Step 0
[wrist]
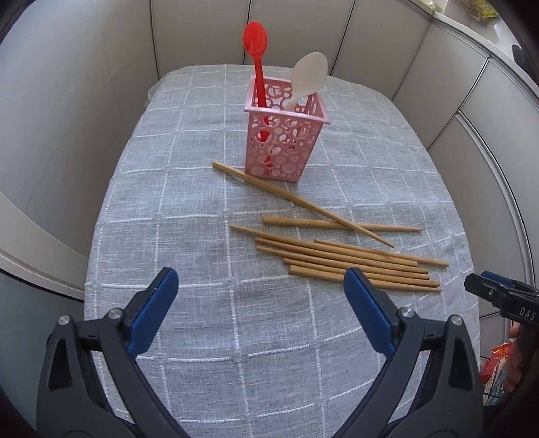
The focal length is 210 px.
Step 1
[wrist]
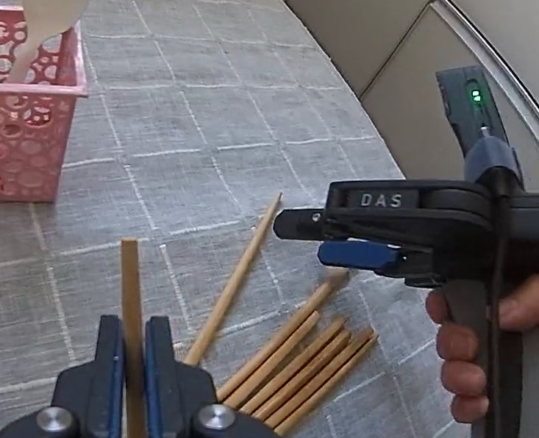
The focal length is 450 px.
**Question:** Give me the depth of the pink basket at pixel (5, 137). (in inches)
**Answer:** The depth is 7.2 inches.

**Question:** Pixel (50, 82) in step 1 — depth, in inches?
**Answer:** Looks like 8.5 inches.

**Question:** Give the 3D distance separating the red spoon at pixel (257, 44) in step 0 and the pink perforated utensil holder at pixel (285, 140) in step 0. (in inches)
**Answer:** roughly 4.3 inches

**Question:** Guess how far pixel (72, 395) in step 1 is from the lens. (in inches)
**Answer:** 3.1 inches, roughly.

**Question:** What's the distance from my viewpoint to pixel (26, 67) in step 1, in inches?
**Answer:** Roughly 7.5 inches.

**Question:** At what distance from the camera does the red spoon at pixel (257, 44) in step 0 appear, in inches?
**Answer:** 6.1 inches or so.

